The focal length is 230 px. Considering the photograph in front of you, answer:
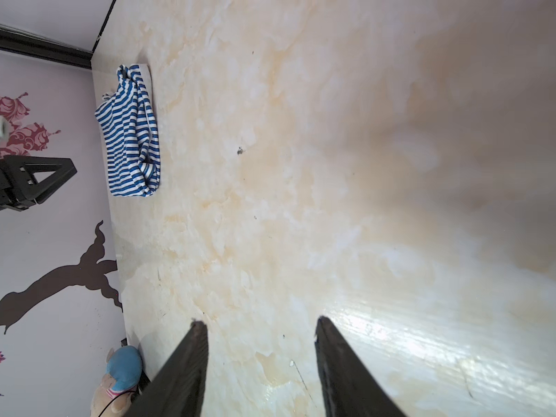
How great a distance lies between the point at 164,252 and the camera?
1.201ft

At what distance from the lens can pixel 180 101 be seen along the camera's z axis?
276 mm

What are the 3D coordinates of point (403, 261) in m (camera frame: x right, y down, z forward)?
(0.070, 0.027, 0.138)

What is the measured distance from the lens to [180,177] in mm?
300

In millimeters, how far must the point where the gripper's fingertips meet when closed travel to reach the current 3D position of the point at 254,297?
139

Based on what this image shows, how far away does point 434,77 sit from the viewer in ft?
0.383

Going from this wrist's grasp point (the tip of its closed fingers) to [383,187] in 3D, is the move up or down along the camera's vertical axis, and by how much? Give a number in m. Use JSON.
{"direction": "up", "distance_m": 0.058}

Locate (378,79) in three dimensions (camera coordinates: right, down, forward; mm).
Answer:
(55, -68, 133)

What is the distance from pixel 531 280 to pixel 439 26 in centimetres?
11.3

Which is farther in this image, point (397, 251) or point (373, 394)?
point (397, 251)

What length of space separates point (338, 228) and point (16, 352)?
2.544 ft

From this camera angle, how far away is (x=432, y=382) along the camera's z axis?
0.452ft

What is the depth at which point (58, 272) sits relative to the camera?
549mm

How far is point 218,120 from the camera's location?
0.232 m

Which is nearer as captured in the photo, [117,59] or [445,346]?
[445,346]

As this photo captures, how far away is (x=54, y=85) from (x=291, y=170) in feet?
2.330

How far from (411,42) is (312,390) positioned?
232 millimetres

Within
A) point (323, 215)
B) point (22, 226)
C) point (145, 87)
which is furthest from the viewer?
point (22, 226)

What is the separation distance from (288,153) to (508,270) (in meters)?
0.132

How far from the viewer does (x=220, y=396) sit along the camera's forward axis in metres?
0.301

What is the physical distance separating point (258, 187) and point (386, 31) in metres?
0.131

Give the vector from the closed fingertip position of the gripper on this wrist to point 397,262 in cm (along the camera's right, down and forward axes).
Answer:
(7.6, -1.8, 4.4)

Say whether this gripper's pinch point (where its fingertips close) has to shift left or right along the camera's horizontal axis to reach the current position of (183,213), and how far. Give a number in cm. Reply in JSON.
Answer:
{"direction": "left", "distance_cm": 12.0}

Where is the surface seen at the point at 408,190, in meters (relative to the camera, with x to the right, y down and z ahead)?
(0.069, -0.009, 0.131)

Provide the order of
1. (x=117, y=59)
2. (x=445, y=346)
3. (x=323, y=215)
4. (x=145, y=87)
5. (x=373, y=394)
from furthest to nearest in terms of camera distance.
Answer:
(x=117, y=59)
(x=145, y=87)
(x=323, y=215)
(x=445, y=346)
(x=373, y=394)

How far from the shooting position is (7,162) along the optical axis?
0.323 m

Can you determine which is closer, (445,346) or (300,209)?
(445,346)
